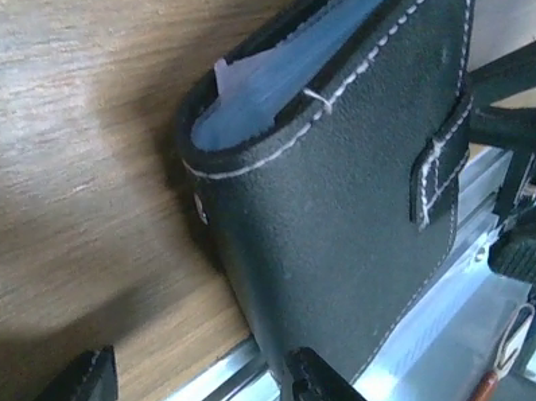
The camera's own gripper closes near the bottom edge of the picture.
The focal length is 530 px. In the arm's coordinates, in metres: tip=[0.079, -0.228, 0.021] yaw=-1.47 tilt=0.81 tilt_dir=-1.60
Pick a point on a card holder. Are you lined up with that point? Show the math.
Card holder: at (327, 207)
Spot straight below the gripper: (142, 340)
Gap right in the picture ≈ 0.027 m
Gap up in the picture ≈ 0.027 m
Picture right, in the arm's axes = (cos(yaw), sin(yaw)) = (cos(-1.47), sin(-1.47)) = (0.101, -0.995)
Picture up, in the arm's axes = (-sin(yaw), cos(yaw)) = (0.995, 0.101)
Move = gap right × picture right + gap up × picture up = 0.027 × (0.101, -0.995) + 0.027 × (0.995, 0.101) = (0.030, -0.024) m
Target = tip + move = (0.079, -0.228) + (0.030, -0.024) = (0.109, -0.252) m
Distance to move = √(0.030² + (-0.024)²) = 0.038 m
Lined up (within 0.02 m)? 0.038 ≥ 0.02, so no
